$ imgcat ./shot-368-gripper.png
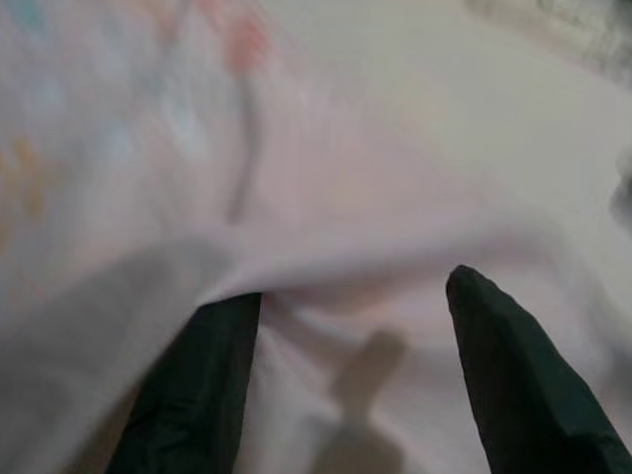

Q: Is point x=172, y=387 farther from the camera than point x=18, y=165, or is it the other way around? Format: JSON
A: {"value": "point x=18, y=165"}
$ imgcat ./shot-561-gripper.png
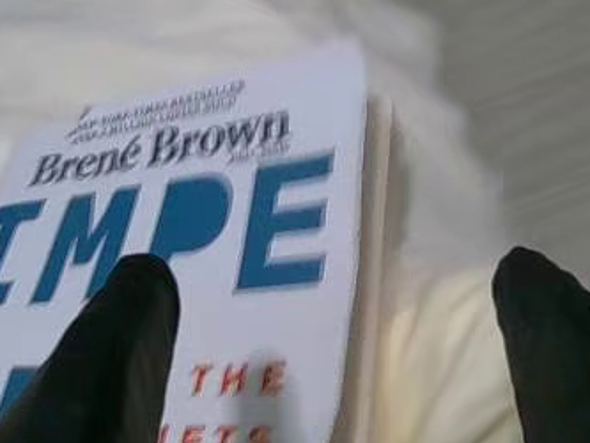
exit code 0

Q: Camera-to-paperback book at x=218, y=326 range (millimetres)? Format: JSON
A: {"value_mm": 162}
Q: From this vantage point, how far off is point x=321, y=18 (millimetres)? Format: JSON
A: {"value_mm": 319}
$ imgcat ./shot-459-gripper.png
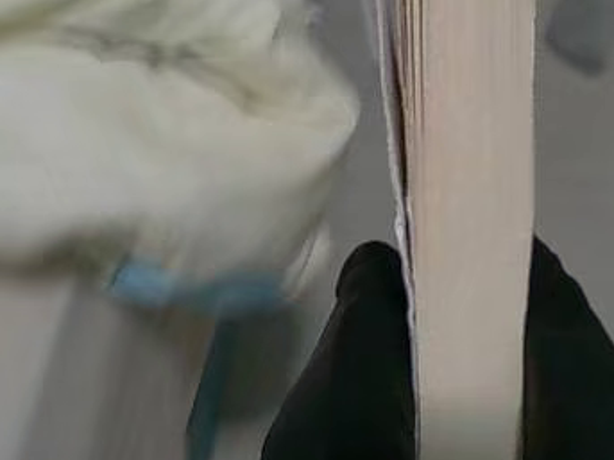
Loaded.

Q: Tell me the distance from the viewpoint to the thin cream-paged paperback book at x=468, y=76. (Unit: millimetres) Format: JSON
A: {"value_mm": 84}
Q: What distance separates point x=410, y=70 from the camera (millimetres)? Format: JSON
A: {"value_mm": 85}
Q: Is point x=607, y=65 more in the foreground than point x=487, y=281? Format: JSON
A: {"value": false}
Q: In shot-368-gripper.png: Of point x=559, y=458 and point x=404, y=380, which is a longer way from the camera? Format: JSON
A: {"value": "point x=404, y=380"}
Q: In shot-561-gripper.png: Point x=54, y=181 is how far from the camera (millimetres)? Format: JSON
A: {"value_mm": 219}
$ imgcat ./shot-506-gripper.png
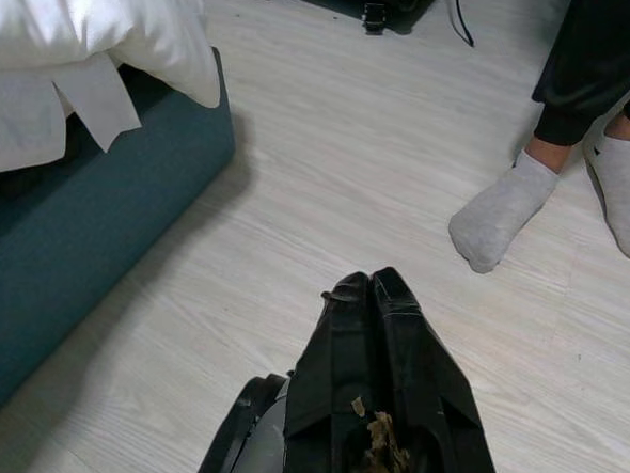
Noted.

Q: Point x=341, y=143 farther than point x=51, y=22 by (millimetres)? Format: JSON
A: {"value_mm": 463}
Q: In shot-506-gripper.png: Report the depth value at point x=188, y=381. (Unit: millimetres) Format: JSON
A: {"value_mm": 530}
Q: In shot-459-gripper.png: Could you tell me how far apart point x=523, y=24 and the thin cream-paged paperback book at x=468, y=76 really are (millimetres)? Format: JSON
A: {"value_mm": 11}
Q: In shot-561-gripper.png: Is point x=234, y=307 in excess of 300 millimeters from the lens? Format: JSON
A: {"value": false}
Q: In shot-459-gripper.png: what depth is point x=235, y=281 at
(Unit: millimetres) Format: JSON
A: {"value_mm": 333}
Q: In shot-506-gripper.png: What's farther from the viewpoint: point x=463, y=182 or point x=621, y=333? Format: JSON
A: {"value": "point x=463, y=182"}
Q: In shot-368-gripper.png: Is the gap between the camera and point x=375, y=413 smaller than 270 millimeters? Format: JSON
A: {"value": true}
